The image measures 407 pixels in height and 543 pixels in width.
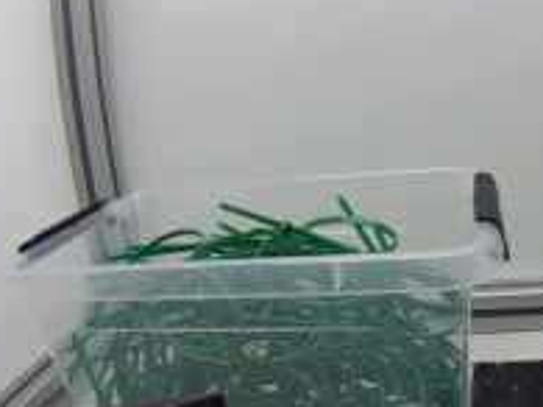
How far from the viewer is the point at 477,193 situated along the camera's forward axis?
339mm

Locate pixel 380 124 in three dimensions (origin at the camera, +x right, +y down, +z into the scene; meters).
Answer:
(0.101, -0.075, 0.586)

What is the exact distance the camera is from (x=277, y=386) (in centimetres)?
31.8

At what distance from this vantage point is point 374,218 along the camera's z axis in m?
0.443

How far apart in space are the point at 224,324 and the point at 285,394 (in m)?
0.049

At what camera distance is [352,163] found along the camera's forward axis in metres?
0.603

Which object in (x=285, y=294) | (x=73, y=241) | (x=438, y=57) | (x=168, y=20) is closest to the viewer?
(x=285, y=294)

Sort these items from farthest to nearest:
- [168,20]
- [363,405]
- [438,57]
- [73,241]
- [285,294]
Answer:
[168,20] → [438,57] → [73,241] → [363,405] → [285,294]

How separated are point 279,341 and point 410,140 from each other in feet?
1.076

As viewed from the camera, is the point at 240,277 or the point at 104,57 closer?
the point at 240,277

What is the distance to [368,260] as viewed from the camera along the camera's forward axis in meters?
0.269

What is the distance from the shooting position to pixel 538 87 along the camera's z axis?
53.1 cm

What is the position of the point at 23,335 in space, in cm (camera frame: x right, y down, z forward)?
(-23.3, 11.5, 54.4)

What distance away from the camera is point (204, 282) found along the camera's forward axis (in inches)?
11.67

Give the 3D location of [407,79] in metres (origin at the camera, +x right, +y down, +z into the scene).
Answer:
(0.123, -0.116, 0.567)

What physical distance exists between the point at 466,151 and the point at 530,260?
0.125m

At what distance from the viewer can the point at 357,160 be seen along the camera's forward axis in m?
0.601

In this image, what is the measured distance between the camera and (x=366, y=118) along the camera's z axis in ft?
1.932

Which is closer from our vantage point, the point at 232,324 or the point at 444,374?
the point at 444,374

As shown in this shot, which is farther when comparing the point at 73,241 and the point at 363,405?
the point at 73,241

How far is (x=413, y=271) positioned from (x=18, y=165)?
0.425 metres

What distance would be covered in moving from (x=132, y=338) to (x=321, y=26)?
362 millimetres

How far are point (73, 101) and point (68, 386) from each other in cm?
33.6
